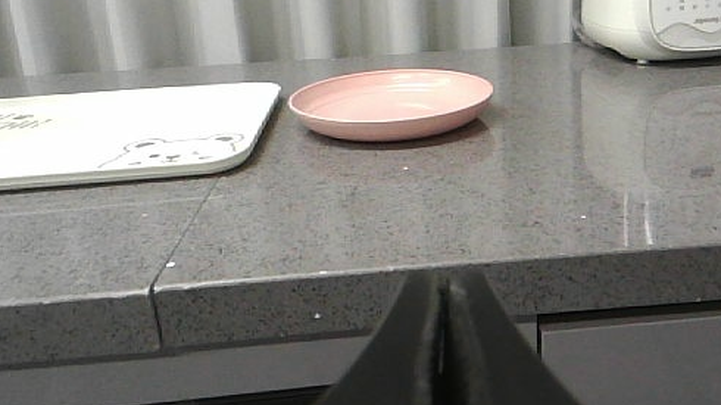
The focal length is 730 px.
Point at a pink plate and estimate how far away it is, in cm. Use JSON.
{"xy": [384, 105], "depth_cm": 75.0}
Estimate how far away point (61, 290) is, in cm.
42.9
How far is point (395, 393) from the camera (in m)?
0.08
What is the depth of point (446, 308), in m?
0.10
